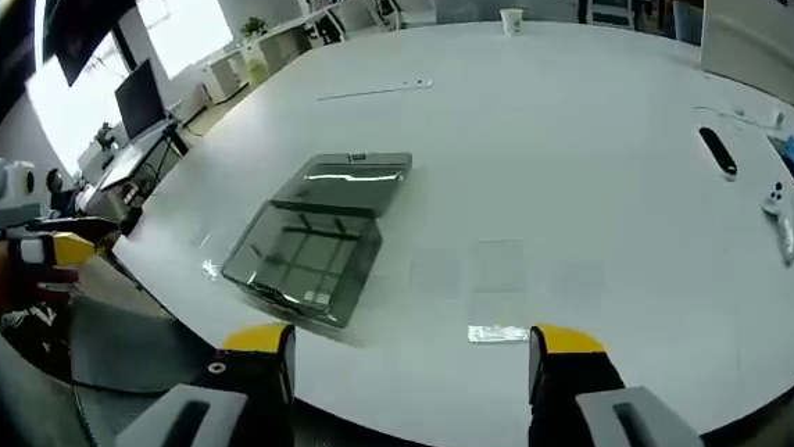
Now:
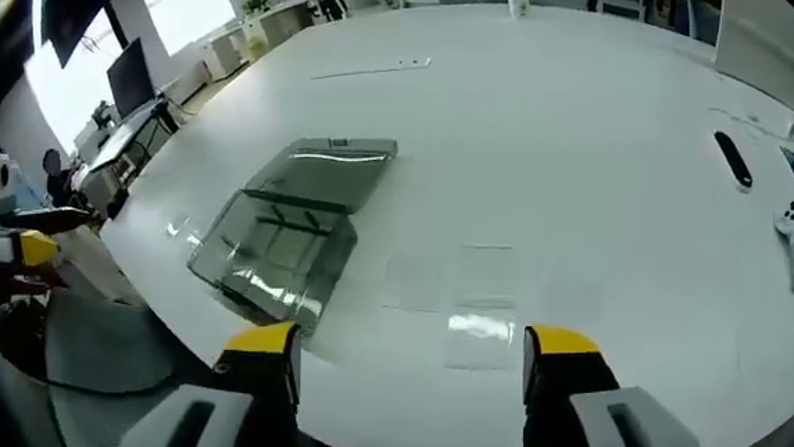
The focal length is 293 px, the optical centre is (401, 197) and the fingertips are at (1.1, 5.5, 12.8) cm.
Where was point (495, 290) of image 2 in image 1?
[508, 280]
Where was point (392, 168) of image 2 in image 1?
[409, 178]
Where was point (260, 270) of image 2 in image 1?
[290, 274]
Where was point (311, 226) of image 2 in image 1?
[339, 232]
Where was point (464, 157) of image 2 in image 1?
[472, 166]
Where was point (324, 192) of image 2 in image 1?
[350, 199]
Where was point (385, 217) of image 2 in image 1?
[406, 221]
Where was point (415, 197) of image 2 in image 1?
[432, 203]
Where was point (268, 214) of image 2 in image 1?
[295, 223]
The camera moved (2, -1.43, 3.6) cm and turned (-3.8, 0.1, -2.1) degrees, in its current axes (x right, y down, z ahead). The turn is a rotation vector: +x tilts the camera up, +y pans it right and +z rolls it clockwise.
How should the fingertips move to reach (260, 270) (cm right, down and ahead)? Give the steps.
Match in image 1: (290, 274)
Lens distortion: too large to triangulate
Estimated depth ≈ 28.6 cm
Right of the camera ≈ -15.3 cm
Down from the camera ≈ 7.9 cm
From the fingertips = (right, down, depth) − fingertips = (-15.3, 7.9, 28.6) − (1.1, 5.5, 12.8) = (-16.4, 2.4, 15.8) cm
Is that point where the fingertips would close? no
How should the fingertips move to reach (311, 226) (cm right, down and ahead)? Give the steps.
Match in image 1: (339, 232)
Lens distortion: too large to triangulate
Estimated depth ≈ 30.3 cm
Right of the camera ≈ -9.6 cm
Down from the camera ≈ 3.1 cm
From the fingertips = (right, down, depth) − fingertips = (-9.6, 3.1, 30.3) − (1.1, 5.5, 12.8) = (-10.7, -2.4, 17.5) cm
Is that point where the fingertips would close? no
